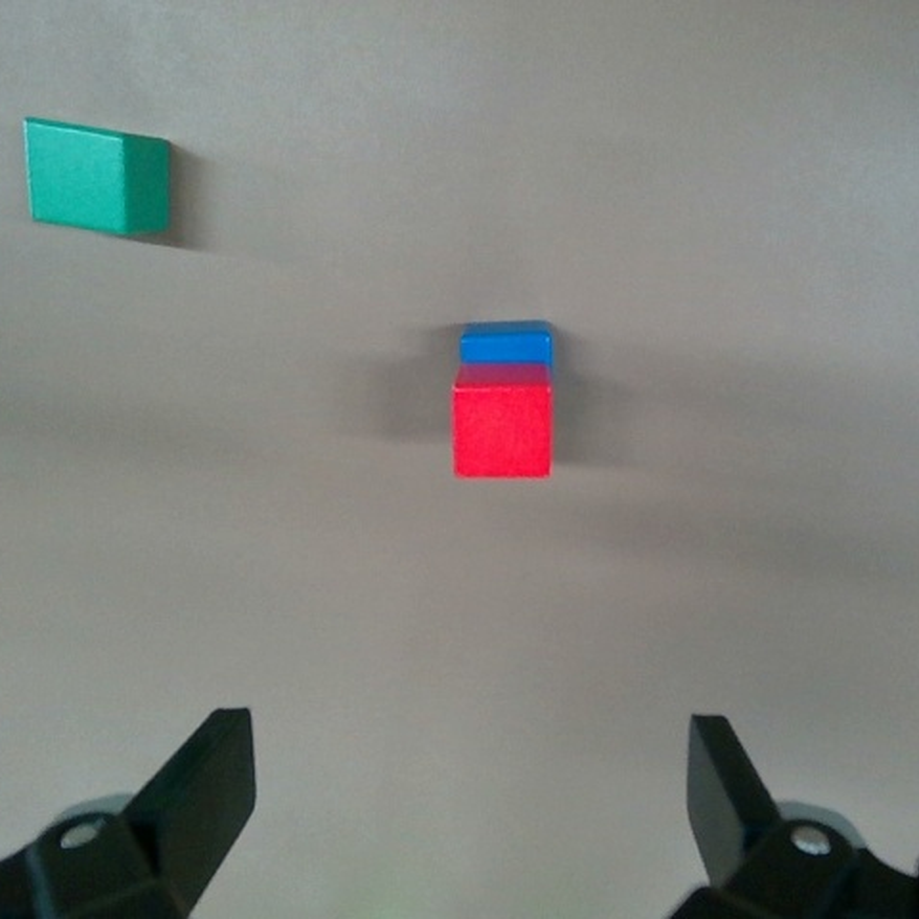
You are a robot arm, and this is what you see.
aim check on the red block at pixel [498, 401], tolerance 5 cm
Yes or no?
No

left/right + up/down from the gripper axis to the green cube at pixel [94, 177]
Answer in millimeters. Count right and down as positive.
(-204, -178)

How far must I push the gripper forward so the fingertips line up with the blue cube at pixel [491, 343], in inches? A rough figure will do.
10

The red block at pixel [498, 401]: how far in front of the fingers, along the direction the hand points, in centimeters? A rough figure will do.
21

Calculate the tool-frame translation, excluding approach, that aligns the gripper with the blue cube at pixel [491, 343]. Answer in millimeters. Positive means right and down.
(-7, -96)

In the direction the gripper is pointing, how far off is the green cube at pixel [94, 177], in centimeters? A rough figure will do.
23

